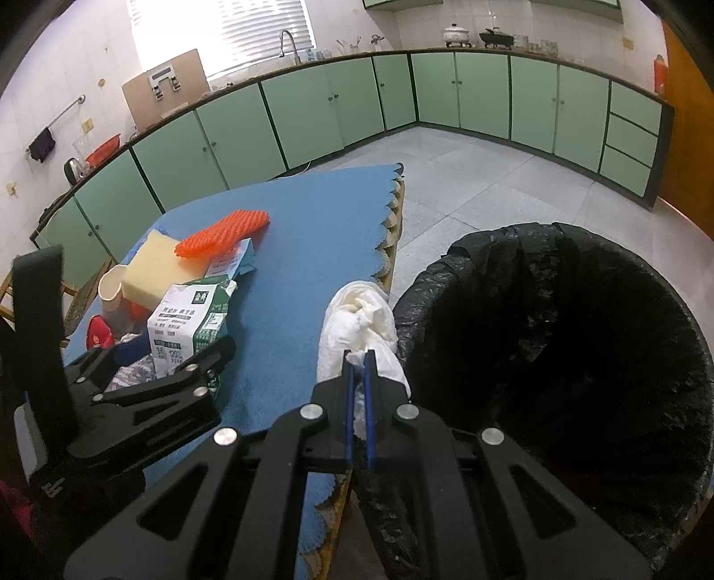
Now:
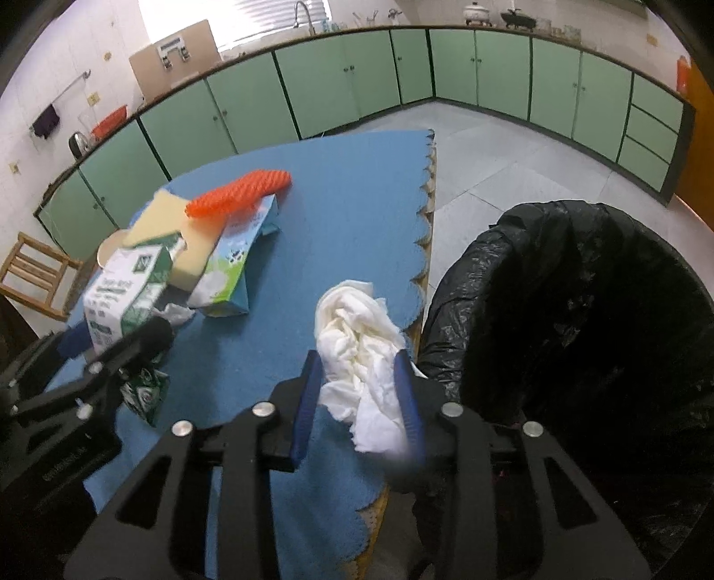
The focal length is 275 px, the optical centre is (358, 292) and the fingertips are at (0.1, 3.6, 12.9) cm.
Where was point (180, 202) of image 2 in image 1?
[171, 243]
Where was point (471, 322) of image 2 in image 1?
[411, 346]
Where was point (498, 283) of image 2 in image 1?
[440, 309]
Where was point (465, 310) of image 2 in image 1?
[404, 336]
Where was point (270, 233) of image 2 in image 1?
[247, 272]
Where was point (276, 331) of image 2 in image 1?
[252, 357]
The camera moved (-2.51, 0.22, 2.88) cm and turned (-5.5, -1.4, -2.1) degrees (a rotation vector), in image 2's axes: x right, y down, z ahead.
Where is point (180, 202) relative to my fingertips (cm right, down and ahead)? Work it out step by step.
Match in image 1: (171, 243)
Lens distortion: too large to triangulate
Depth ≈ 22.1 cm
Right of the camera ≈ -17.7 cm
Down from the camera ≈ -9.0 cm
Offset = (right, down, depth) − fingertips = (-17.7, -9.0, 22.1) − (0.1, 3.6, 12.9) = (-17.8, -12.6, 9.2) cm
Would the fingertips close on that exact spot? no
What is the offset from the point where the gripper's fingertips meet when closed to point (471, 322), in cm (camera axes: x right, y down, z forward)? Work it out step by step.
Match in image 1: (411, 346)
Lens distortion: too large to triangulate
Depth ≈ 13.4 cm
Right of the camera ≈ 5.9 cm
Down from the camera ≈ 1.5 cm
Offset = (right, down, depth) − fingertips = (5.9, 1.5, 13.4) − (0.1, 3.6, 12.9) = (5.8, -2.1, 0.5) cm
Would the fingertips close on that exact spot? no
